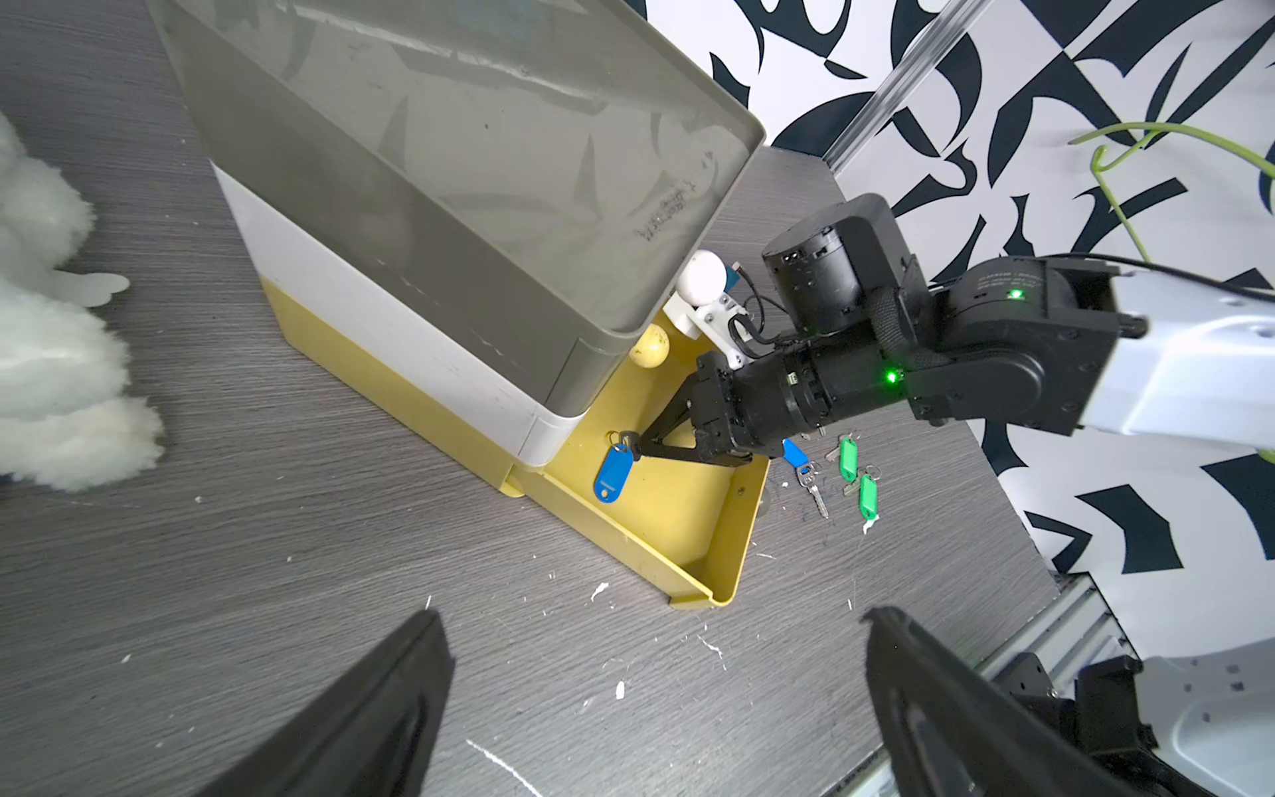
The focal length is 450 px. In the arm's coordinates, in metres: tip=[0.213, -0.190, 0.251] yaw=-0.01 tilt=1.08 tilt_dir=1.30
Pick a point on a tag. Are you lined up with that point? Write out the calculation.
Tag: at (613, 472)
Where the gripper would land if lowered vertically: (488, 665)
Error right in the picture: about 0.075 m
Error up in the picture: about 0.128 m
Picture right, in the arm's axes = (cos(yaw), sin(yaw)) = (cos(-0.01), sin(-0.01)) = (1.000, -0.010)
Picture up, in the arm's axes = (-sin(yaw), cos(yaw)) = (0.010, 1.000)
Move = error right * picture right + error up * picture up = 0.075 * (1.000, -0.010) + 0.128 * (0.010, 1.000) = (0.076, 0.127) m
Target = tip + move = (0.213, -0.190) + (0.076, 0.127) = (0.289, -0.063) m
Distance to move = sqrt(0.076^2 + 0.127^2) = 0.148 m
Lined up (within 0.02 m)? 0.148 >= 0.02, so no
